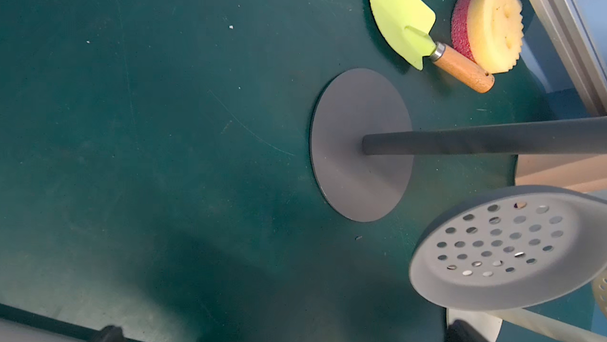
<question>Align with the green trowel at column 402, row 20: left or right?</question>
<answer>right</answer>
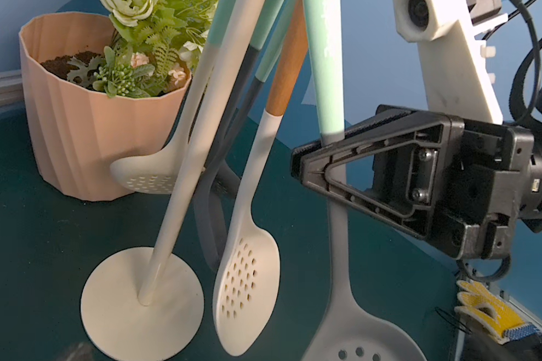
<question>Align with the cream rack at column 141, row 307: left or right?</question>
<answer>left</answer>
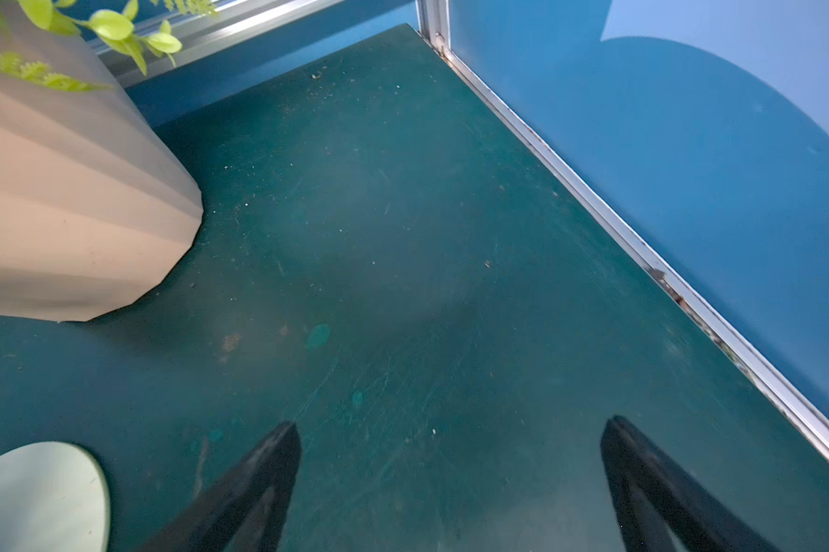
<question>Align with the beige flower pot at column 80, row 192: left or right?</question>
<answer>left</answer>
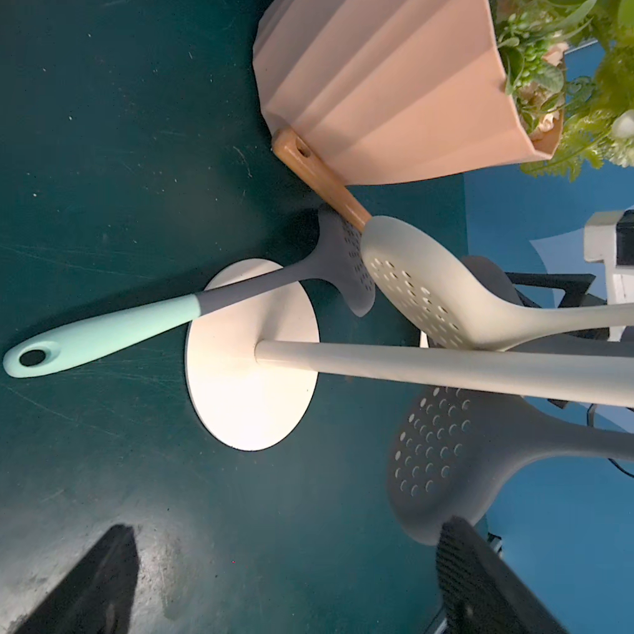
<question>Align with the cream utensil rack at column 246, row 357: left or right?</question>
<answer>left</answer>
